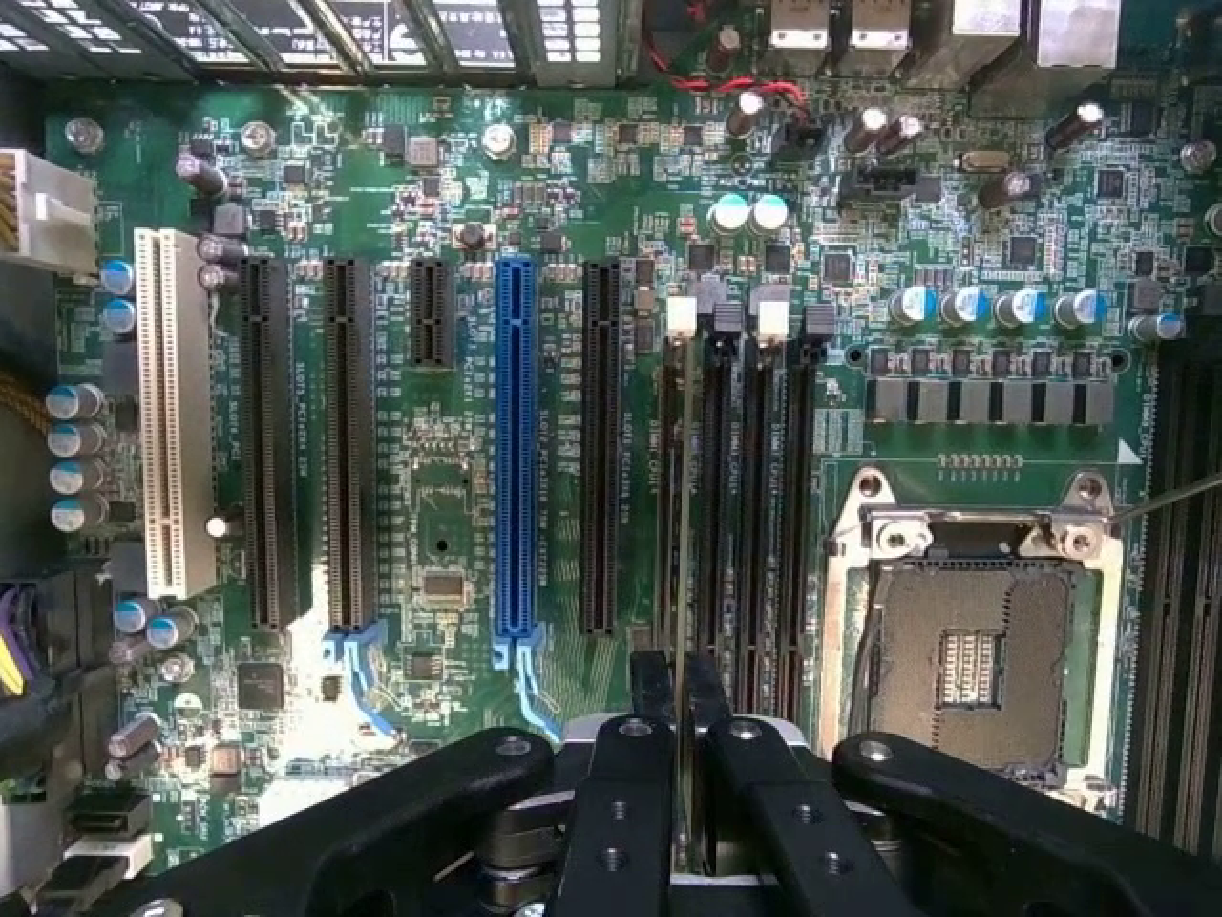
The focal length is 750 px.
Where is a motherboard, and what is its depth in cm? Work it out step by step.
Position in the image: (503, 392)
Opposite edges: (106, 477), (1150, 445)
Size in the image = √((1150 − 106)² + (477 − 445)²) = 1044 px
True size ≈ 26.0 cm
Depth = focal length × true size / size in the image = 750 × 26.0 / 1044 = 18.7 cm
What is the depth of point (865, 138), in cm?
17.3
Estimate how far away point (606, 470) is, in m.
0.18
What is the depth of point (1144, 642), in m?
0.19
